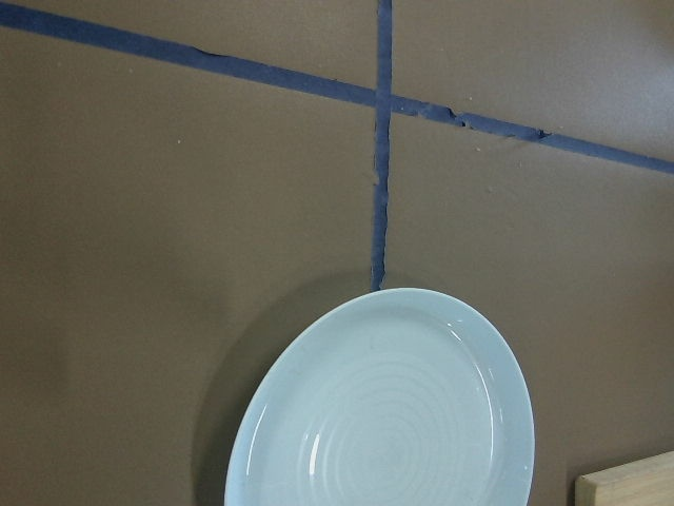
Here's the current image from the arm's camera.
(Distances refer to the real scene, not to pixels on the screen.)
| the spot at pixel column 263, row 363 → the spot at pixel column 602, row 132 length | 0.30 m |
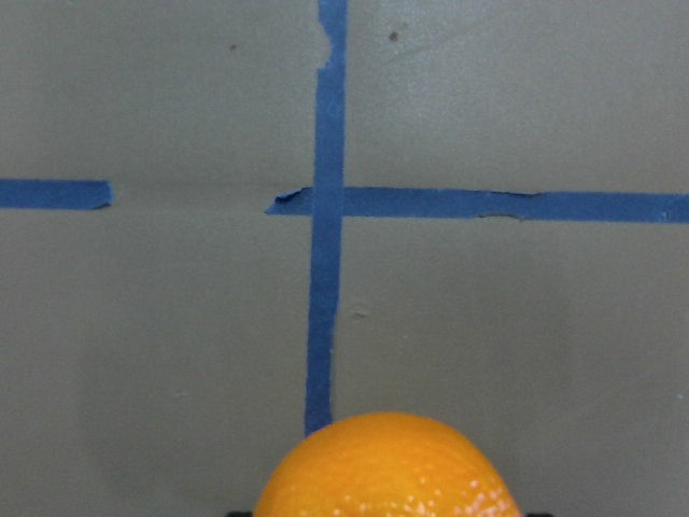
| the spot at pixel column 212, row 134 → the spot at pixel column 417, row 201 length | 0.07 m |
